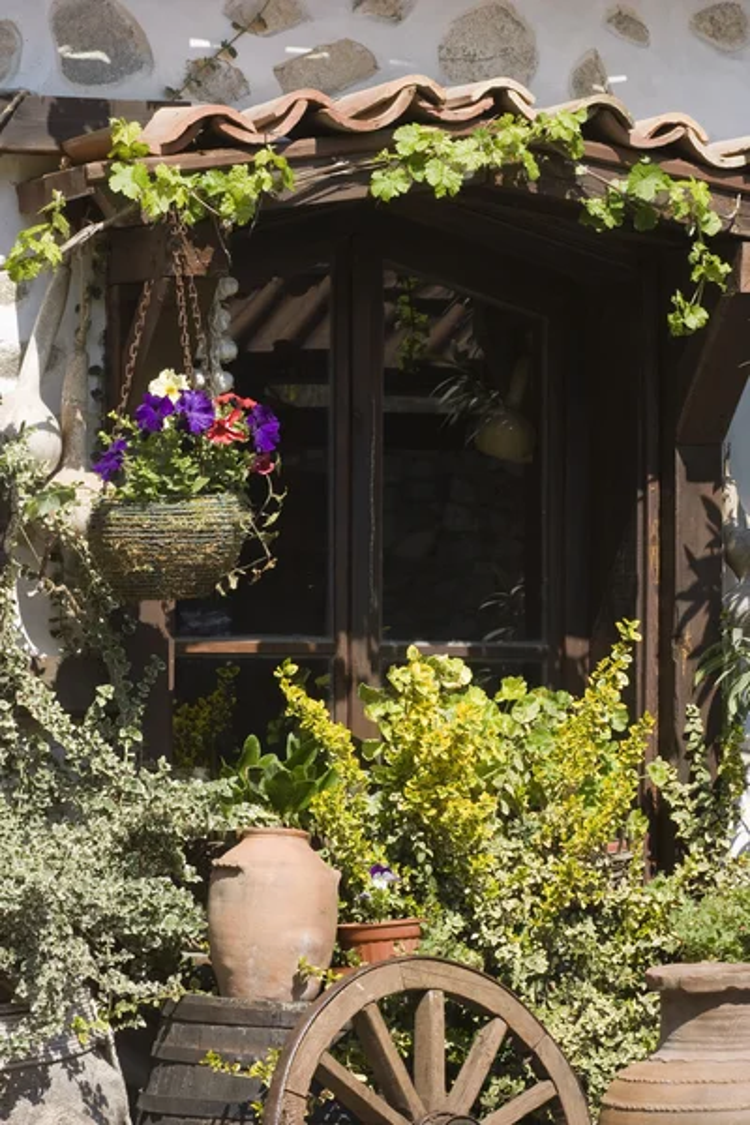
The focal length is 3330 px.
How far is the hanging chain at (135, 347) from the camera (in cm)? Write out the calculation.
Edge pixels: (149, 279), (119, 416)
Real size ≈ 34.4 cm
Size in pixels = √((149 - 119)² + (416 - 279)²) = 140 px
Depth = focal length × real size / size in pixels = 3330 × 34.4 / 140 = 818.2 cm
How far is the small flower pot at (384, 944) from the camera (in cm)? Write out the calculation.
Edge pixels: (337, 942), (421, 936)
Real size ≈ 21.2 cm
Size in pixels = √((421 - 337)² + (942 - 936)²) = 84 px
Depth = focal length × real size / size in pixels = 3330 × 21.2 / 84 = 840.4 cm
